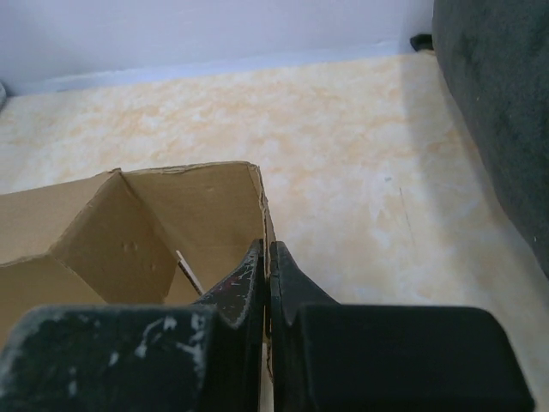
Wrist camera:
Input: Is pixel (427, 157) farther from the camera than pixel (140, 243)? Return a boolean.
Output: True
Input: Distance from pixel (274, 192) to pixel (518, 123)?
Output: Around 234 millimeters.
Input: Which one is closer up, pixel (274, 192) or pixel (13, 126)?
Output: Pixel (274, 192).
